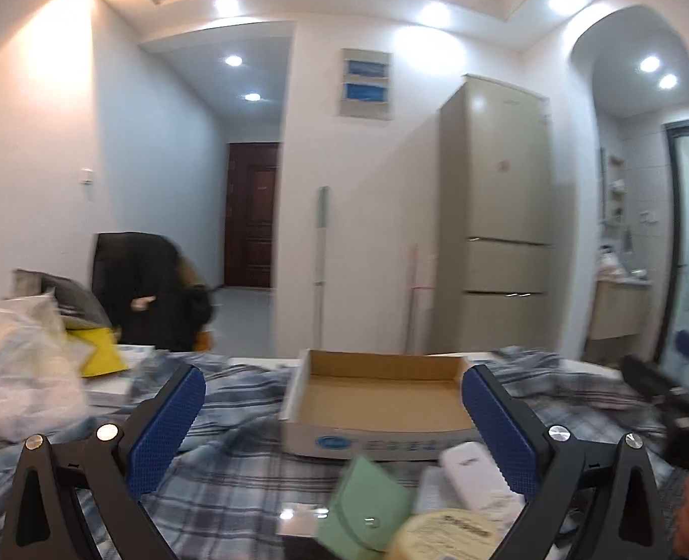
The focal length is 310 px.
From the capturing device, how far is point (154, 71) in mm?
1824

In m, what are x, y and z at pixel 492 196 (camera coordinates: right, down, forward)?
(0.693, -0.384, 1.290)

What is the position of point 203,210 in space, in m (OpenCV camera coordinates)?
(-1.761, -0.878, 3.533)

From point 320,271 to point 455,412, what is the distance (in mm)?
1484

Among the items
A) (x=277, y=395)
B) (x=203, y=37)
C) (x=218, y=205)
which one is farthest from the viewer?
(x=218, y=205)

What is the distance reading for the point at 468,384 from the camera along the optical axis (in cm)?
10.2

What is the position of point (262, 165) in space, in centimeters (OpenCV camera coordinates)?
(-118.0, -166.1, 417.4)

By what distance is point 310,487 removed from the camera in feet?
0.743

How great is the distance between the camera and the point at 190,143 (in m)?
2.909

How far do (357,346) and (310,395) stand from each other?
4.946 ft

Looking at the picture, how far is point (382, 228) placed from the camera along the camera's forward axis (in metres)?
1.776

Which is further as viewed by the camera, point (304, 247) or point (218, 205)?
point (218, 205)

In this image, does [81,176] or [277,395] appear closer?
[277,395]

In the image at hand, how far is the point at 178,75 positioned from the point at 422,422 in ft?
11.171

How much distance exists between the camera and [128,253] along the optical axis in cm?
118.6

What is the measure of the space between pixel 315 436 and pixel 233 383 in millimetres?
158

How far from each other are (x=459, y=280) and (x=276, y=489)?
1.371 meters

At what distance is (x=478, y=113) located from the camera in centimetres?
122.5

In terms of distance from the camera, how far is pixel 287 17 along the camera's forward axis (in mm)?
1527

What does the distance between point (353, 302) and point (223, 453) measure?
5.184 feet

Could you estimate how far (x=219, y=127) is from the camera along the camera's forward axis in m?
3.669

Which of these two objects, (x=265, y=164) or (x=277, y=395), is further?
(x=265, y=164)

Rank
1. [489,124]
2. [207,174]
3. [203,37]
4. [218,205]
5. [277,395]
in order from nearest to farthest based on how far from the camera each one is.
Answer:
[277,395] → [489,124] → [203,37] → [207,174] → [218,205]
